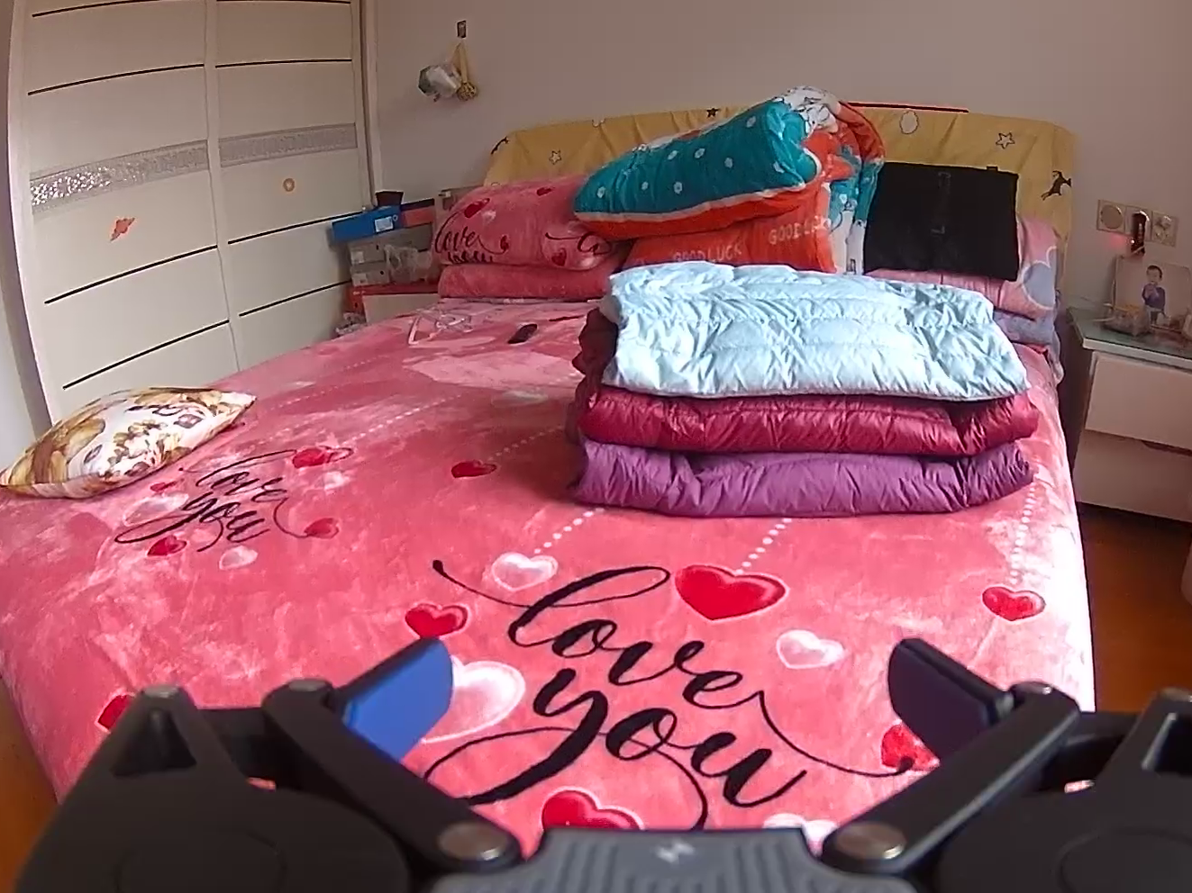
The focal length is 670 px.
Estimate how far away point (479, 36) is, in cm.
206.0
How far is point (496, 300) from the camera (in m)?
1.817
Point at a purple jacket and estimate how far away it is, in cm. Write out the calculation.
Pixel: (796, 482)
Edge pixels: (803, 453), (803, 516)
Span in the image = 516 - 453 = 63 px
Real span ≈ 6.2 cm
Depth = focal length · real span / span in the image = 670 · 6.2 / 63 = 65.9 cm
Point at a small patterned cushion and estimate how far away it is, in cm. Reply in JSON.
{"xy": [124, 441], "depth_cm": 71.0}
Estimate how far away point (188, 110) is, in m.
1.653
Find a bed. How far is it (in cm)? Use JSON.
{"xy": [255, 576], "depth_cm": 55.5}
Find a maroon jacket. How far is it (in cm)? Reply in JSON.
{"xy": [805, 423], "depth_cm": 63.9}
